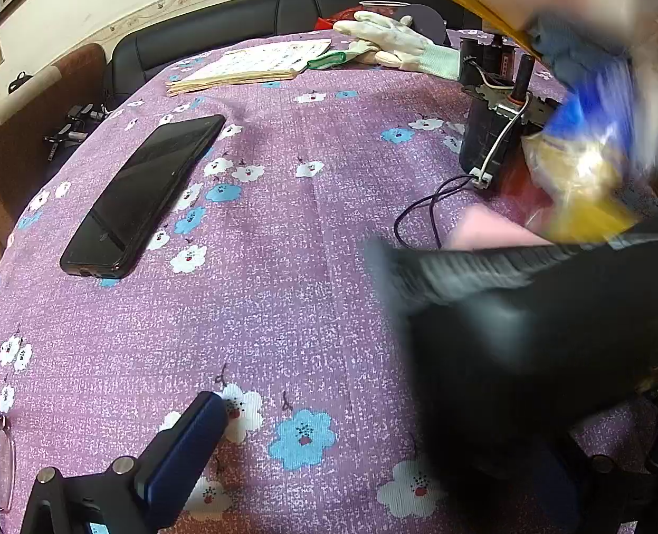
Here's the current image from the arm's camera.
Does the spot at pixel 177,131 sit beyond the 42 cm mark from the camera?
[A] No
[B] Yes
A
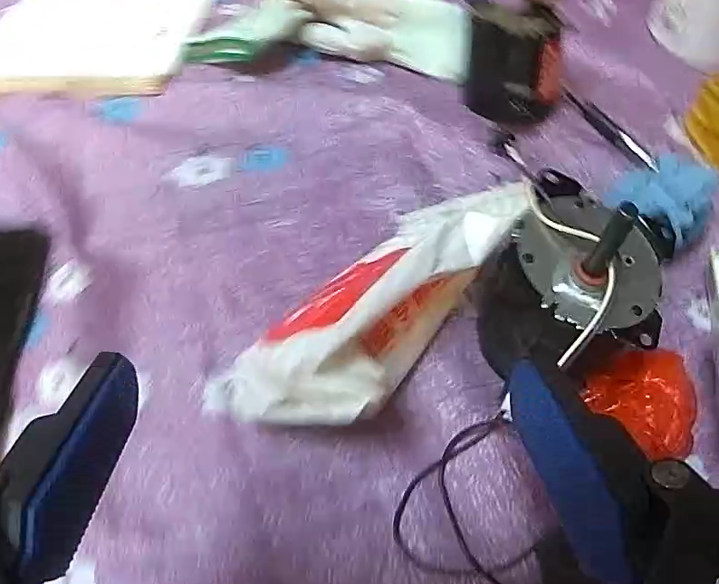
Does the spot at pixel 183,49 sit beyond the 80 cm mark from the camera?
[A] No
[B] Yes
A
